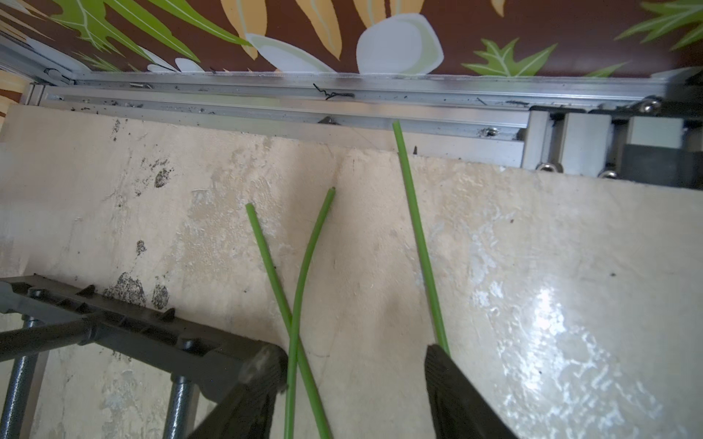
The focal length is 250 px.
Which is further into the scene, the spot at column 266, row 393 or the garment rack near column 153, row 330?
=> The garment rack near column 153, row 330
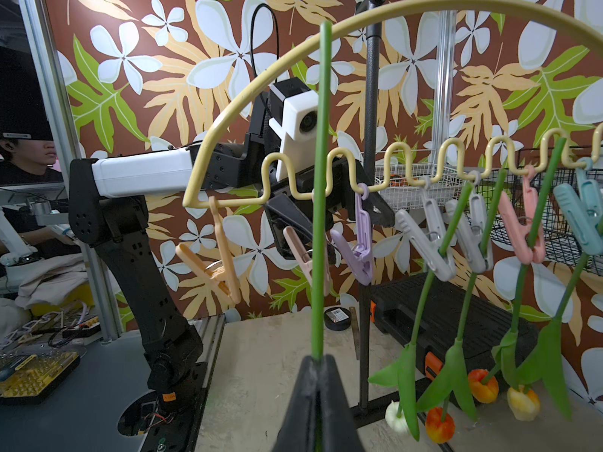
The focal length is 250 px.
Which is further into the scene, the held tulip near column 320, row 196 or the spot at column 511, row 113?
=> The spot at column 511, row 113
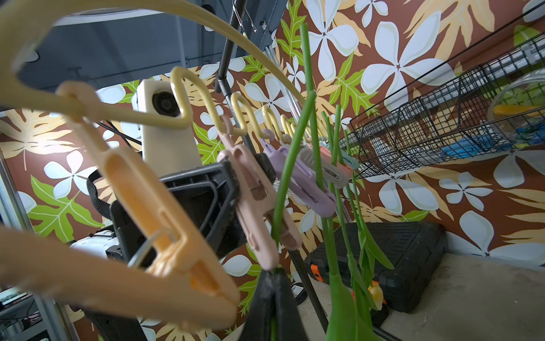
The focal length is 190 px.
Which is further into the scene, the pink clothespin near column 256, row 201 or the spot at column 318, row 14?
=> The spot at column 318, row 14
